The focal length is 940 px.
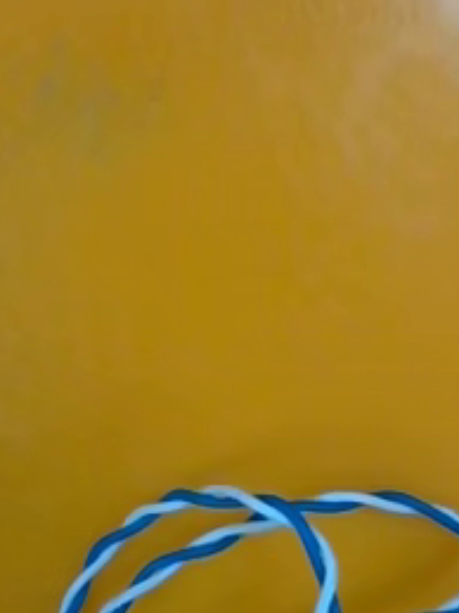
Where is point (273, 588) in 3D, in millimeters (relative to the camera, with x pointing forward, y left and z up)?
(103, -5, -32)

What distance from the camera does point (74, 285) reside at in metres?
0.101

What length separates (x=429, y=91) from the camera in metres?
0.100

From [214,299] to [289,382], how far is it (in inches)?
0.47

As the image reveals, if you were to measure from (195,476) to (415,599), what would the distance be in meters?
0.029

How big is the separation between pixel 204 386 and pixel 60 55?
1.44 inches

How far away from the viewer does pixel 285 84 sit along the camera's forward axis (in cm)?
10.0

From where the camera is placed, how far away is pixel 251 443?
0.102 m

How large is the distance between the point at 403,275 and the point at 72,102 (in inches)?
1.51

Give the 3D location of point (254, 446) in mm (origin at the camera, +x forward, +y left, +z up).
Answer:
(102, -3, -15)

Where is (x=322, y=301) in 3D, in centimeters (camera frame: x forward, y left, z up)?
(10.1, -1.0, 0.0)

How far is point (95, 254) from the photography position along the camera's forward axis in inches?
3.96

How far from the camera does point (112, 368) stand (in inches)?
3.98

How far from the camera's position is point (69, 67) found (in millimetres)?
100

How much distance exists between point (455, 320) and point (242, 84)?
0.033 metres

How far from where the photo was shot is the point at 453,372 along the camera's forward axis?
0.102 meters

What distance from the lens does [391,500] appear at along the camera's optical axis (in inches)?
4.02
